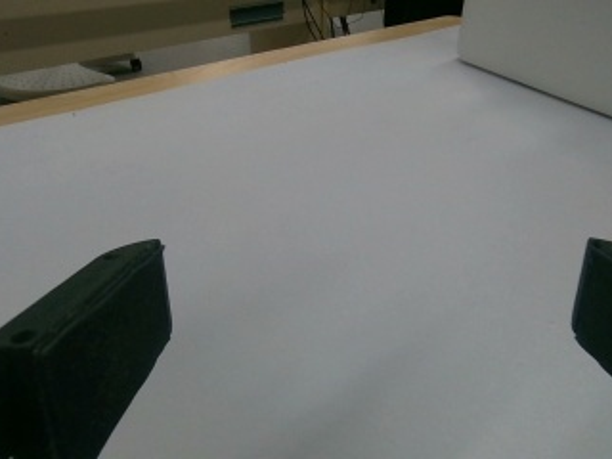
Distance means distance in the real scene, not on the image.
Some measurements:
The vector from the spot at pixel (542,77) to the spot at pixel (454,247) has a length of 25 centimeters.
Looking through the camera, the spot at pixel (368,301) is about 20 centimeters away.
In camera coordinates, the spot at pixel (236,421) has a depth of 16 centimeters.
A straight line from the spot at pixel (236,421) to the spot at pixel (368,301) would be 8 centimeters long.
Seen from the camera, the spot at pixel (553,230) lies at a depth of 24 centimeters.
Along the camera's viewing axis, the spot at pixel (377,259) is 22 centimeters out.
